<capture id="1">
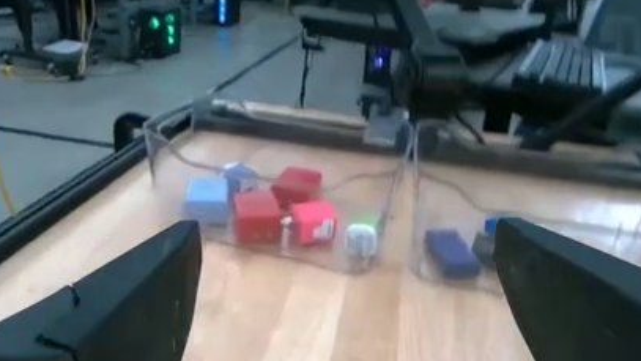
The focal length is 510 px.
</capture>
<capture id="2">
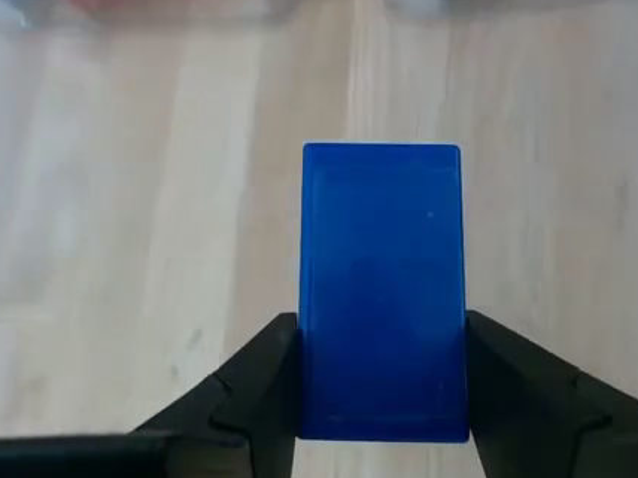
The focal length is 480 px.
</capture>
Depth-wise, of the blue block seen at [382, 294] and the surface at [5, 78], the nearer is the blue block seen at [382, 294].
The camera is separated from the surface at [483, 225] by 19.7 cm.
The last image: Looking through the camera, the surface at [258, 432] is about 6.4 cm away.
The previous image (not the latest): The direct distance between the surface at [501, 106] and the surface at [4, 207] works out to 213.8 cm.
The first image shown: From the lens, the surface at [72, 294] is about 7.2 cm away.
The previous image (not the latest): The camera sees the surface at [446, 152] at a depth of 74.8 cm.
